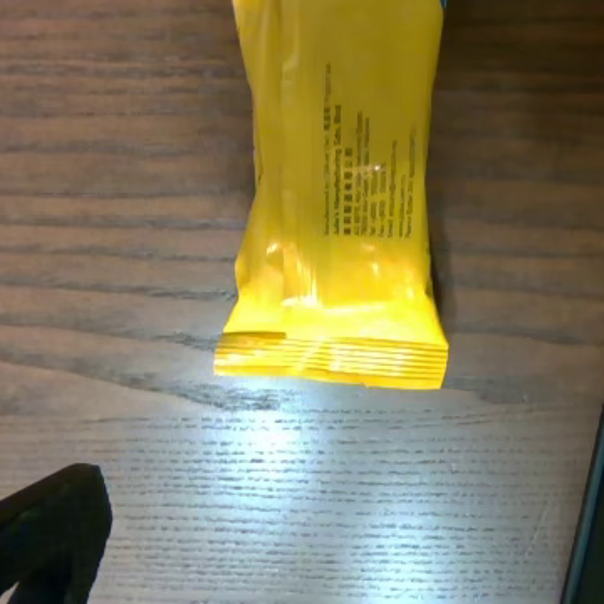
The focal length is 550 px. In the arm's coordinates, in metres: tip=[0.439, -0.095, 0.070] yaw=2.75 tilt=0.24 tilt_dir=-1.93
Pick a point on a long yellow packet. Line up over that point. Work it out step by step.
Long yellow packet: at (334, 312)
Spot straight below the gripper: (361, 377)
Gap right in the picture ≈ -0.007 m
Gap up in the picture ≈ 0.020 m
Picture right, in the arm's axes = (cos(yaw), sin(yaw)) = (cos(2.75), sin(2.75)) = (-0.924, 0.382)
Picture up, in the arm's axes = (-sin(yaw), cos(yaw)) = (-0.382, -0.924)
Move = gap right · picture right + gap up · picture up = -0.007 · (-0.924, 0.382) + 0.020 · (-0.382, -0.924) = (-0.001, -0.021) m
Goal = tip + move = (0.439, -0.095) + (-0.001, -0.021) = (0.438, -0.116) m
Length of the move = √((-0.001)² + (-0.021)²) = 0.021 m
Lined up before moving (within 0.02 m)? 0.021 ≥ 0.02, so no
